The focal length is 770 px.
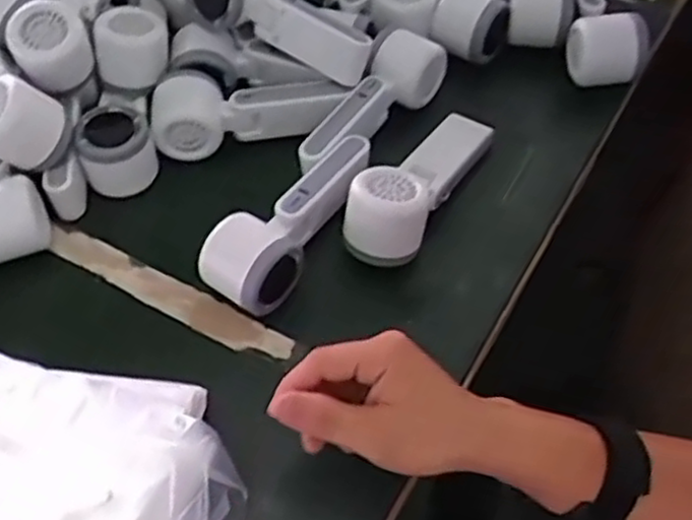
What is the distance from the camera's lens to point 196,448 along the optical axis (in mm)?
411

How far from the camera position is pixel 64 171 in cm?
58.4

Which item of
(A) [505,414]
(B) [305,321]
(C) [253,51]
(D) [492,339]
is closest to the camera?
(A) [505,414]

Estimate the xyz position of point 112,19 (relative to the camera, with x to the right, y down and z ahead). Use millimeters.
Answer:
(-188, -193, 614)

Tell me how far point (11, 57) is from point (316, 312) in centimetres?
31.0

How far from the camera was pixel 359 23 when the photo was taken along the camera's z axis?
25.76 inches

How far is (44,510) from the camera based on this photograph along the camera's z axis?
0.415 metres

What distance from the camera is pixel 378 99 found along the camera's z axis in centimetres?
63.8

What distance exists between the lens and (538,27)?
27.83 inches

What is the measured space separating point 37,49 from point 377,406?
386 mm

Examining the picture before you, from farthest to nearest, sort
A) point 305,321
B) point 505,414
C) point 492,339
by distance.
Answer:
point 305,321 → point 492,339 → point 505,414

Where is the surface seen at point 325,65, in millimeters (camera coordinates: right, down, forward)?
(-17, -161, 634)

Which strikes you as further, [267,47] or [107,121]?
[267,47]

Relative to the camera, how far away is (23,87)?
0.560 metres

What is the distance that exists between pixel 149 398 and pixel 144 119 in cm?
24.6

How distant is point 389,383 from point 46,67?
37.6 centimetres

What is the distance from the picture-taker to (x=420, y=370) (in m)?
0.434

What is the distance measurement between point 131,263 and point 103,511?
0.219 m

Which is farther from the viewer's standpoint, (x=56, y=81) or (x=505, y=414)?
(x=56, y=81)

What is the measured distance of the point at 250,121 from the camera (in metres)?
0.638

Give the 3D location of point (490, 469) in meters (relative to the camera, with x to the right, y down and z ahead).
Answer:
(0.081, 0.117, 0.432)

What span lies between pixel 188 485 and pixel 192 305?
0.184 metres
